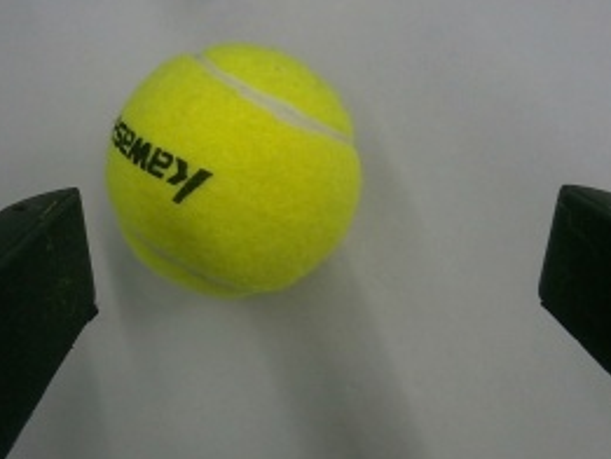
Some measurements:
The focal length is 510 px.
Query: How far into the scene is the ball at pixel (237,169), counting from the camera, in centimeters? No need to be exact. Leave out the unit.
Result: 11
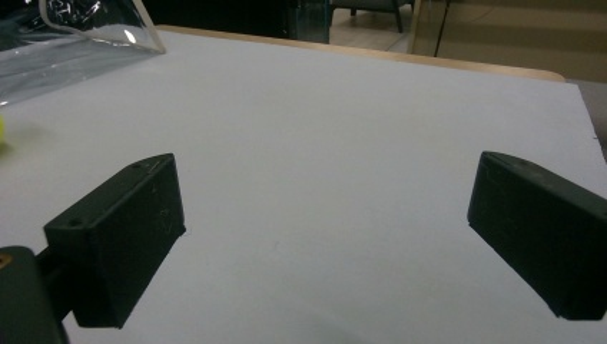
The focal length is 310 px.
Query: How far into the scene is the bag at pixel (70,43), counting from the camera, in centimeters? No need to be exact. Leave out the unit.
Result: 39
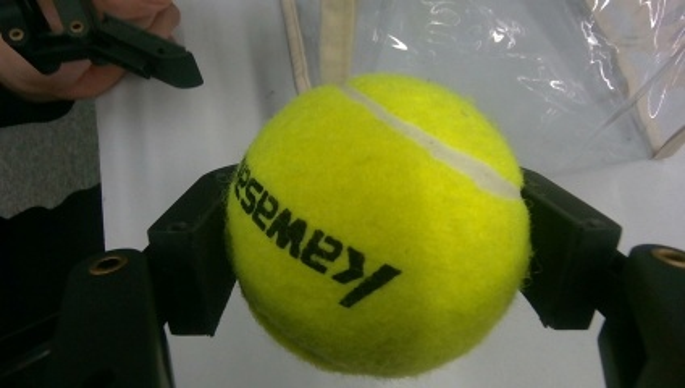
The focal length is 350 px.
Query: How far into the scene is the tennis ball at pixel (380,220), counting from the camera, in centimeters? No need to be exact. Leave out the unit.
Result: 6
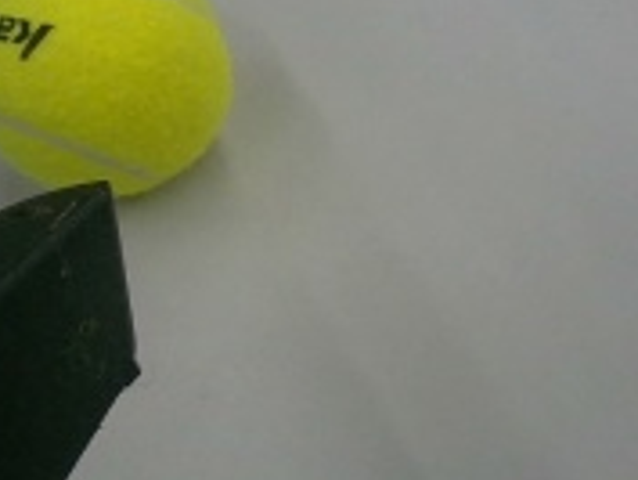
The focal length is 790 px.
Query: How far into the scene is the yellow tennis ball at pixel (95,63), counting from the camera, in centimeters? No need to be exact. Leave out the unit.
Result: 19
